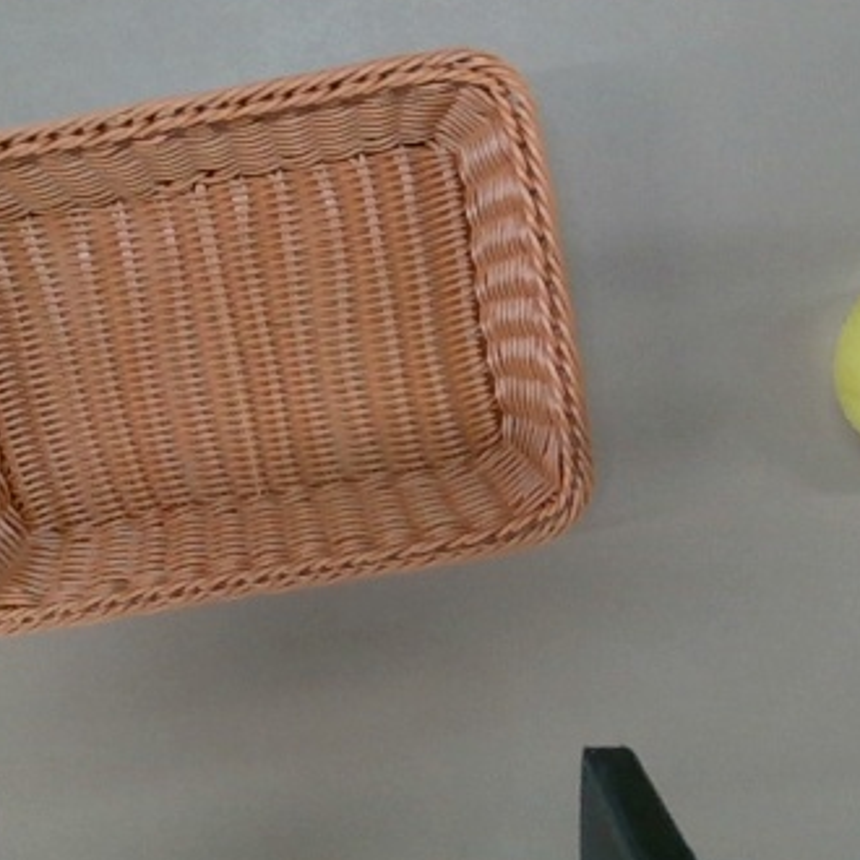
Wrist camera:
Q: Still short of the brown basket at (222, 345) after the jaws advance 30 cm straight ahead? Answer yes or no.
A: Yes
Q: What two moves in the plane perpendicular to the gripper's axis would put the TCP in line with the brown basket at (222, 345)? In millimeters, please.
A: left: 58 and up: 52
